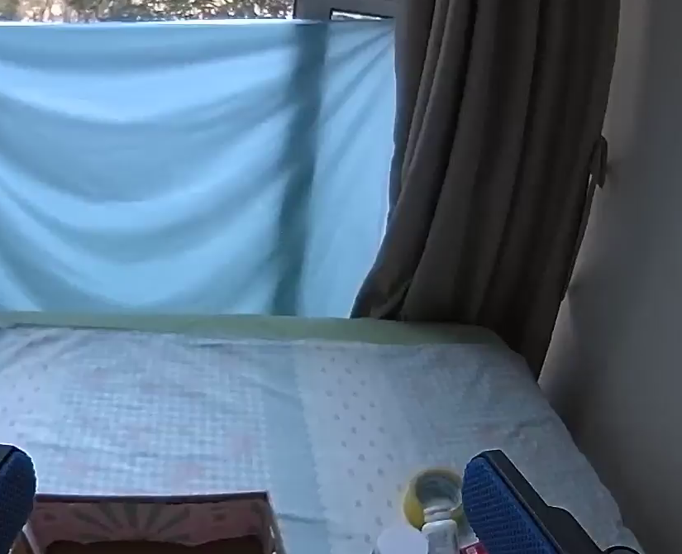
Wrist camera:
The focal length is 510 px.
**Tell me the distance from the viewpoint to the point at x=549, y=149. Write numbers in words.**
one hundred four centimetres

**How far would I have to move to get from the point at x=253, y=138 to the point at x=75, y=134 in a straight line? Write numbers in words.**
forty-one centimetres

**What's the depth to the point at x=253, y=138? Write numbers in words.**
one hundred ten centimetres

